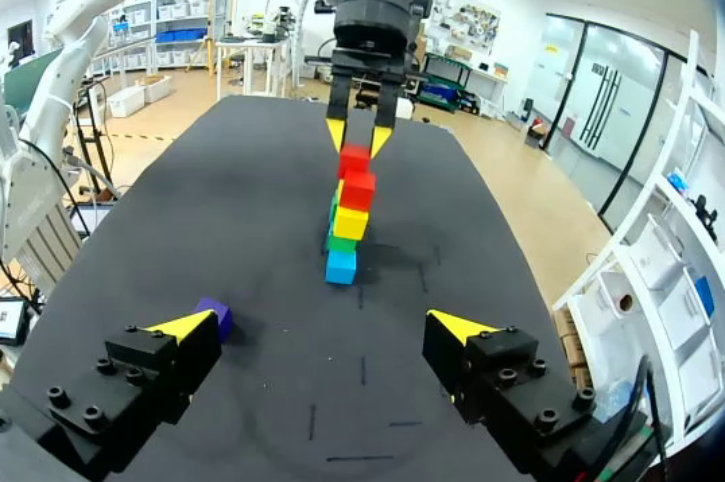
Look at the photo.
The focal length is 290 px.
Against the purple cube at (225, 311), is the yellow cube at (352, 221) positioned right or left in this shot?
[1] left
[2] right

2

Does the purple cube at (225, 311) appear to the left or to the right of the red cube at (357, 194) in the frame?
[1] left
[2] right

1

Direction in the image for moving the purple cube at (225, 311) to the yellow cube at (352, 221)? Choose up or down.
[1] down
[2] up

2

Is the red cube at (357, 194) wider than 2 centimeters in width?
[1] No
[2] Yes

2

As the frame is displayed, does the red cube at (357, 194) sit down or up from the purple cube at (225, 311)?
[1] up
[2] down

1

